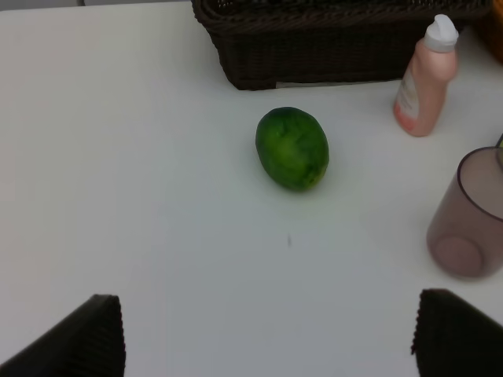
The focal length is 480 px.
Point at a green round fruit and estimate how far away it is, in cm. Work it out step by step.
Pixel: (291, 148)
Opposite edges: (279, 108), (306, 190)
Apparent size = √((306 − 279)² + (190 − 108)²) = 86 px
True size ≈ 8.2 cm
Distance from the camera = focal length × true size ÷ apparent size = 480 × 8.2 ÷ 86 = 45.8 cm
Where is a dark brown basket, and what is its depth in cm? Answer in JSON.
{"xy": [338, 47], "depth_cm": 48.7}
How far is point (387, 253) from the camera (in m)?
0.415
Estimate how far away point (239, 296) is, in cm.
38.9
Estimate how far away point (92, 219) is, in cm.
43.2
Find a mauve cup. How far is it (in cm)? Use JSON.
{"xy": [471, 216], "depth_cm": 33.4}
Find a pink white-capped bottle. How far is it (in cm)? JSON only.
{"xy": [424, 82], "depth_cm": 44.2}
